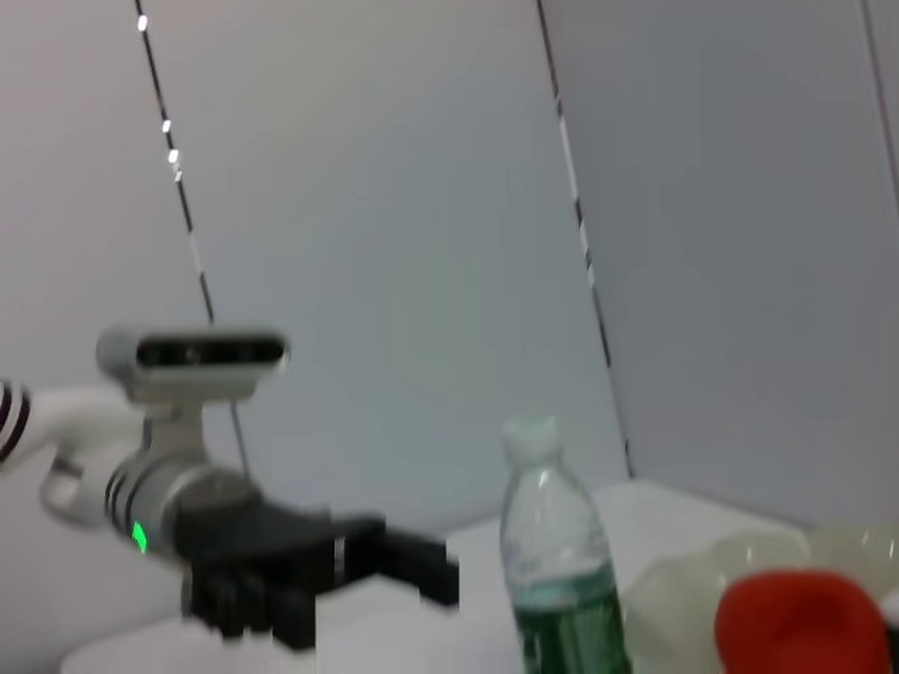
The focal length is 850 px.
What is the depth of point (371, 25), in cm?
86.4
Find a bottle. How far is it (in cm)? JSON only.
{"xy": [556, 560], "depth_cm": 44.8}
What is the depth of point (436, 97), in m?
0.89
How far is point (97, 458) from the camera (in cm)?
48.8
